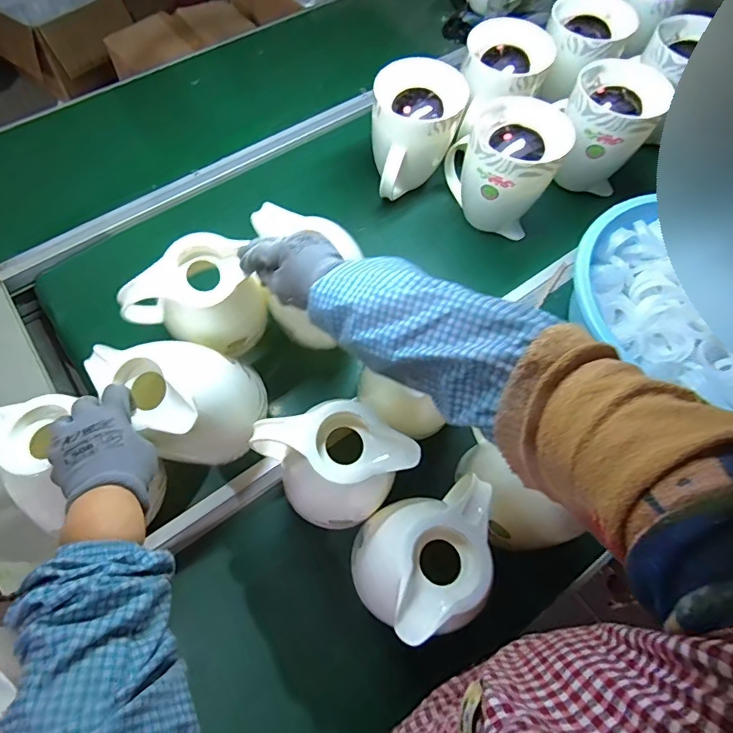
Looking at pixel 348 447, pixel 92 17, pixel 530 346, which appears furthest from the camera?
pixel 92 17

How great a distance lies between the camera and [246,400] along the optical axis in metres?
0.582

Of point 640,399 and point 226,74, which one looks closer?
point 640,399

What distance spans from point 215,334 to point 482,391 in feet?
1.177

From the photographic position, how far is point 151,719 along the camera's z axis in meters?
0.290

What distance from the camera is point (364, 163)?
84.4cm

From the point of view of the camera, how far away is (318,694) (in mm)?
581

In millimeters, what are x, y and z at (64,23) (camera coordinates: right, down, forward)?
(-1240, -1410, 1745)

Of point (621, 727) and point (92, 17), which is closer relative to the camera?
point (621, 727)

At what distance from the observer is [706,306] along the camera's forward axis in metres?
1.715

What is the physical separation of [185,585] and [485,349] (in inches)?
19.81

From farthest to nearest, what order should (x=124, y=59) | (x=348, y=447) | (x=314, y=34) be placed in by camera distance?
1. (x=124, y=59)
2. (x=314, y=34)
3. (x=348, y=447)

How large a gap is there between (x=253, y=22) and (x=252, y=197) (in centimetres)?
111.8

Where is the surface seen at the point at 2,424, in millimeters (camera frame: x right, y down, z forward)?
(-370, 58, 450)

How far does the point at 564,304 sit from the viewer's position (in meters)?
0.829

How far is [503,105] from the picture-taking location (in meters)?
0.763

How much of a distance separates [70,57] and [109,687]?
2435mm

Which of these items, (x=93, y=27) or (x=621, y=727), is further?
(x=93, y=27)

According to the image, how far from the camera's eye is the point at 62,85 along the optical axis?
6.269ft

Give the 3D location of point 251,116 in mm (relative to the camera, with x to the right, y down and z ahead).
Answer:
(-333, -719, 1283)

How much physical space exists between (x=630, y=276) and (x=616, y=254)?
4.3 cm

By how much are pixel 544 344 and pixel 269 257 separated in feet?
0.915

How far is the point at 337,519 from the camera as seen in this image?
594 mm
